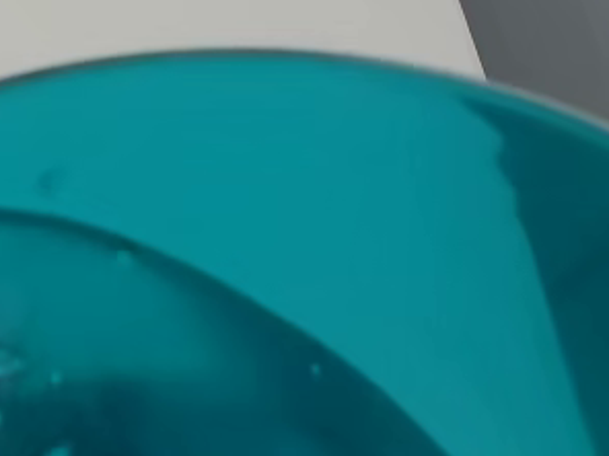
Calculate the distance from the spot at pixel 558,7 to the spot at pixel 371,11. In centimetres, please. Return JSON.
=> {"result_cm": 16.7}
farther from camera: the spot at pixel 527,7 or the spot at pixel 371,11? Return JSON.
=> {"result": "spot at pixel 527,7"}
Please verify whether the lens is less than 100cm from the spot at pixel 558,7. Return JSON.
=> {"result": true}
